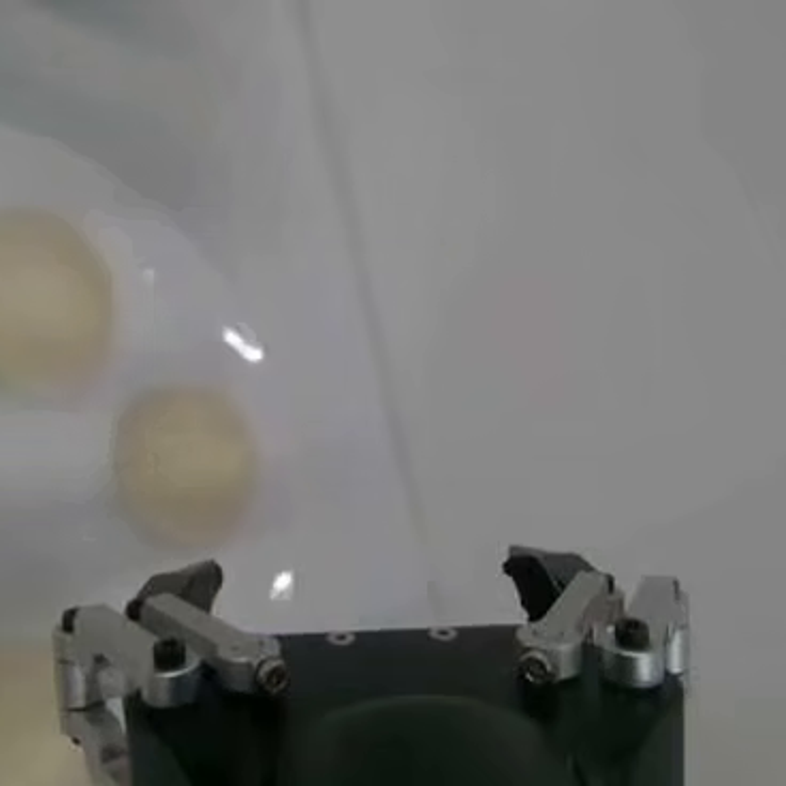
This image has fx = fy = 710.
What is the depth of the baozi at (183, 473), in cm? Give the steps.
Actual size ≈ 9.1 cm
Edges: (183, 387), (183, 545)
Size in pixels = 545 - 387 = 158 px
Depth = focal length · actual size / size in pixels = 710 · 9.1 / 158 = 40.9 cm
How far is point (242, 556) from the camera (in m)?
0.425
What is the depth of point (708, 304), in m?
0.458
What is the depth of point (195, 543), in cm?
39.3
